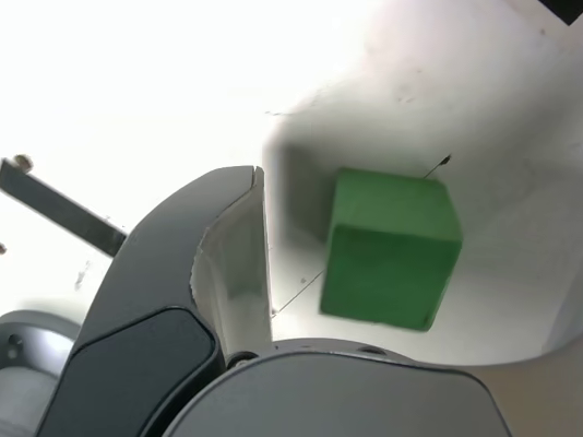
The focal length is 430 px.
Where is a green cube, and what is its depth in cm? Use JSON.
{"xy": [396, 239], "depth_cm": 13.0}
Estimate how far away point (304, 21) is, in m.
0.140
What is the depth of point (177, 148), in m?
0.175
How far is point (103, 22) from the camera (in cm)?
15.4
